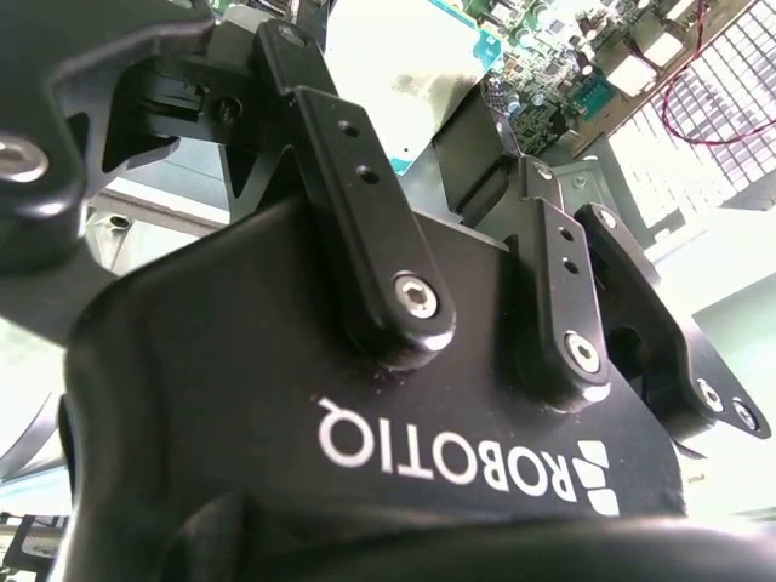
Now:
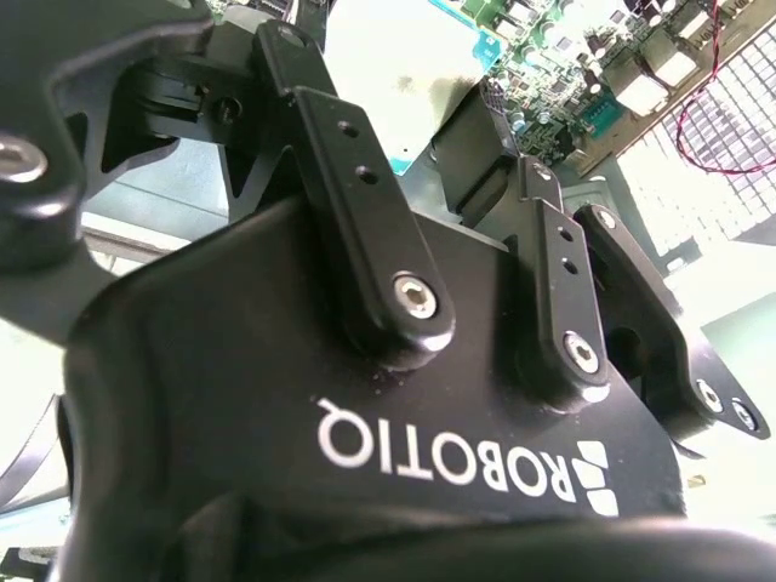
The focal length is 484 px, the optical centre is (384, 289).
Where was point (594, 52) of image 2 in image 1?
[586, 34]
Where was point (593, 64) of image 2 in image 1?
[585, 47]
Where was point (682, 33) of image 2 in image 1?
[668, 15]
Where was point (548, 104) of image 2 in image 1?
[542, 87]
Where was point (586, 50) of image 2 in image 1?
[578, 32]
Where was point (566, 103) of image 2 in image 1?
[560, 85]
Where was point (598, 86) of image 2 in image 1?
[590, 68]
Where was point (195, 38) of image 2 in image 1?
on the gripper
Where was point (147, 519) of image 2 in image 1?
on the gripper
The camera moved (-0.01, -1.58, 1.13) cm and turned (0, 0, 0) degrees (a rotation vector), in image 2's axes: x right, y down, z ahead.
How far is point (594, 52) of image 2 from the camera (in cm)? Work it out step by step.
Same point in image 1: (586, 34)
Lens distortion: small
With the camera's turn undone = (586, 34) rotated by (0, 0, 0) degrees = (586, 34)
Disparity in y = 34 − 52 = -18 px
Pixels from centre = 34 − 289 = -255 px
Depth = (focal length × move down − pixels from centre × move ahead) ÷ disparity = (484 × (-1.58) − (-255) × 1.13) ÷ (-18) = (-764.72 − (-288.15)) ÷ (-18) = -476.57 ÷ (-18) = 26.5 cm
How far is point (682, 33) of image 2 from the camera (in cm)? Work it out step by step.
Same point in image 1: (668, 15)
Lens distortion: small
With the camera's turn undone = (668, 15) rotated by (0, 0, 0) degrees = (668, 15)
Disparity in y = 15 − 33 = -18 px
Pixels from centre = 15 − 289 = -274 px
Depth = (focal length × move down − pixels from centre × move ahead) ÷ disparity = (484 × (-1.58) − (-274) × 1.13) ÷ (-18) = (-764.72 − (-309.62)) ÷ (-18) = -455.1 ÷ (-18) = 25.3 cm
